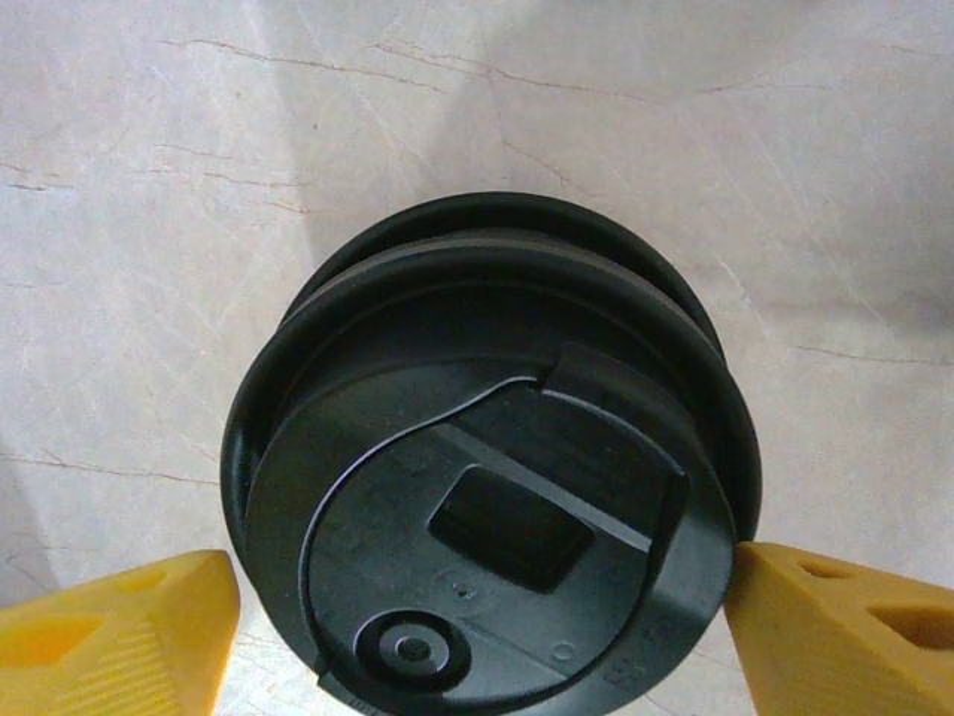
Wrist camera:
Prompt: How far from the tips of my gripper is the black lid at (492, 455) (centimeters)? A rough figure will do.
Response: 3 cm

